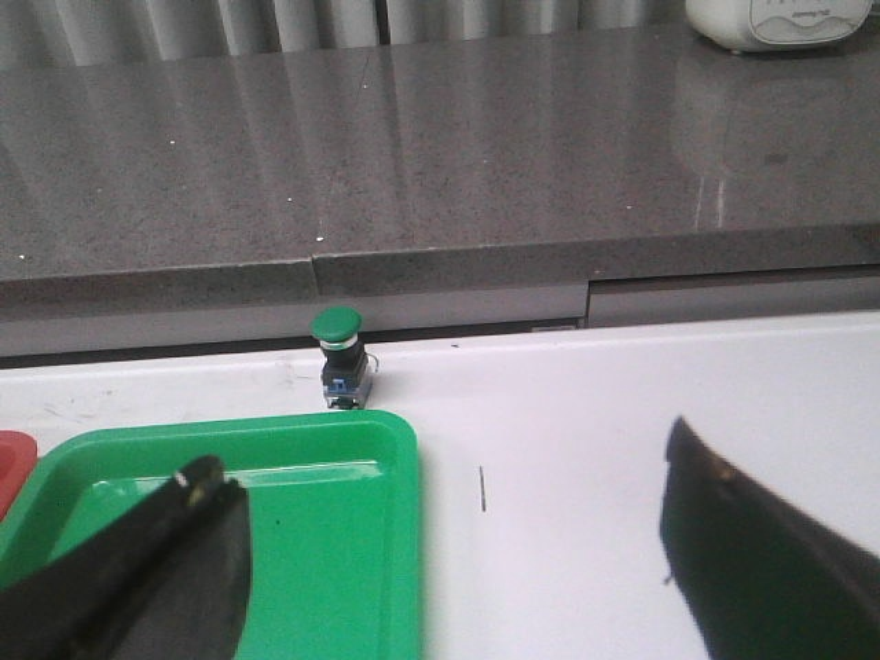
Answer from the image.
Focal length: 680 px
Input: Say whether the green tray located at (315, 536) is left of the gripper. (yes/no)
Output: Yes.
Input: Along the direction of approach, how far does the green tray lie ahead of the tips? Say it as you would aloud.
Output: Twenty-five centimetres.
